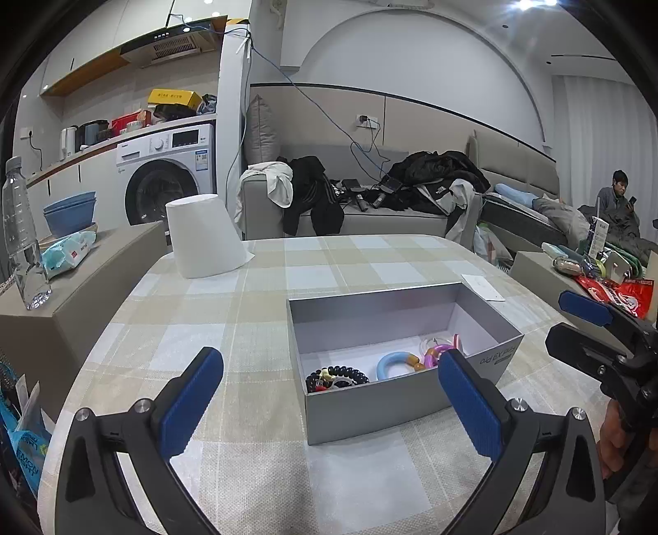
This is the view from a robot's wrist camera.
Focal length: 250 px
Q1. Now find how far the point at (460, 207) is from the point at (297, 186). Give it in mm.
A1. 909

Q2. How much is the distance from the point at (371, 362) to the point at (436, 371) (mm)?
A2. 93

Q3. Of the point at (436, 371) and the point at (476, 299), which sits deeper in the scene?
A3. point at (476, 299)

Q4. depth from camera for the point at (371, 362)
Give it in mm.
A4. 227

Q5. The point at (151, 113) and the point at (155, 313): which of them is farther from the lens?
A5. point at (151, 113)

Q6. Checking: how far is the point at (476, 299) from the point at (155, 313) (mm)?
A6. 377

Q7. How far into the scene is the point at (297, 186), counting from the camera (mm)?
A7. 1201

Q8. Please report the distance between the lens and the point at (460, 207). Give it in mm.
A8. 1259

